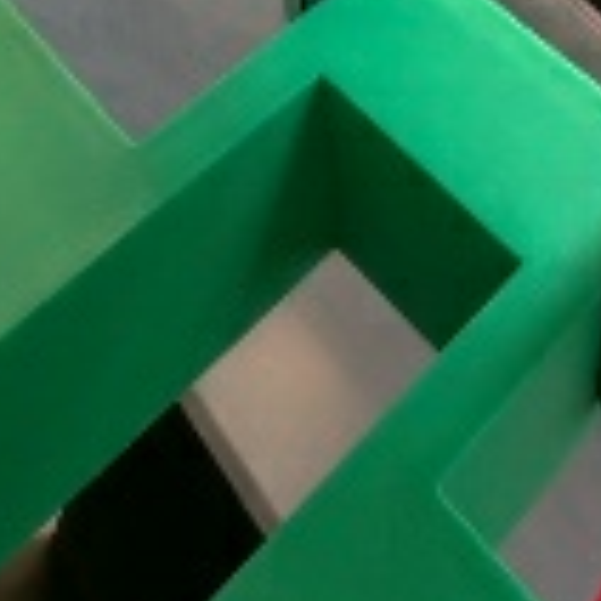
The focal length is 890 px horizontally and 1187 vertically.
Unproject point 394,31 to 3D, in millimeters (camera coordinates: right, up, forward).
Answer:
(15, 32, 143)

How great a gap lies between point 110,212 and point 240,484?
2.13 inches

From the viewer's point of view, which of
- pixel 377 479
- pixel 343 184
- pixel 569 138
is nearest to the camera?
pixel 377 479

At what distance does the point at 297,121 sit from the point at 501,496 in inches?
2.11

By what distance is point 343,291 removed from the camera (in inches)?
16.98

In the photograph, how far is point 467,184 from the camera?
0.12m

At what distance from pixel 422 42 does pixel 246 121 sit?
3.0 centimetres

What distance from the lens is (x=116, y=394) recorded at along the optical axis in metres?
0.14

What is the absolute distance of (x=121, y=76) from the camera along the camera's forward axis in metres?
0.37

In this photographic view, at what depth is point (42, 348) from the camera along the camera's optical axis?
127 mm

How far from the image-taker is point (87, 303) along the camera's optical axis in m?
0.13

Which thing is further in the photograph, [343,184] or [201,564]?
[201,564]

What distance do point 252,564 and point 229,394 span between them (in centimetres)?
20.7

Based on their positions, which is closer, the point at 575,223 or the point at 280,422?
the point at 575,223

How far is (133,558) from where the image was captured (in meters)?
0.18

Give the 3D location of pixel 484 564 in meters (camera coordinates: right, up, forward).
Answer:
(0.020, -0.022, 0.095)

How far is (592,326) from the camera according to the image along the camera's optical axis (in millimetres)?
117

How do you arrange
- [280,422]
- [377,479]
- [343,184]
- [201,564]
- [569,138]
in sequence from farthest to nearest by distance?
[280,422], [201,564], [343,184], [569,138], [377,479]

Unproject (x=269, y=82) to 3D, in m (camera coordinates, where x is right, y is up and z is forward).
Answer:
(-0.004, 0.025, 0.140)

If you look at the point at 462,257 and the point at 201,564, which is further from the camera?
the point at 201,564

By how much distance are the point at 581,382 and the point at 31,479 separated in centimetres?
8.2

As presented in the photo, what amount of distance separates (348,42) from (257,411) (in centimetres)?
17.4

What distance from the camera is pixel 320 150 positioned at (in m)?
0.15
